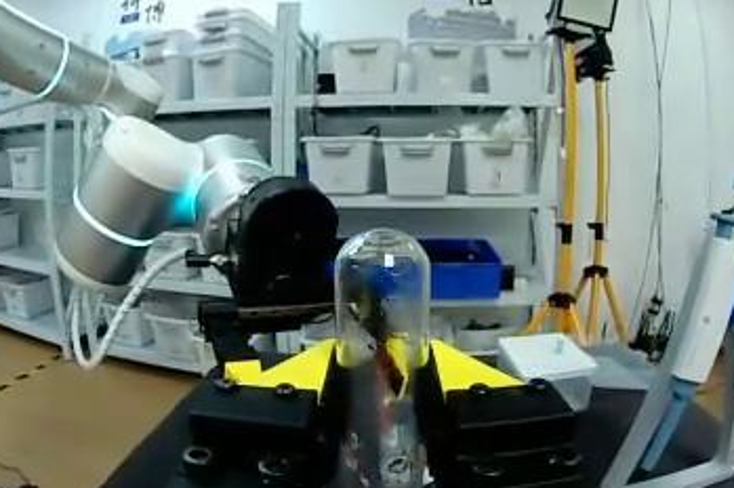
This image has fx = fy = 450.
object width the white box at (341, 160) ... 0.25 m
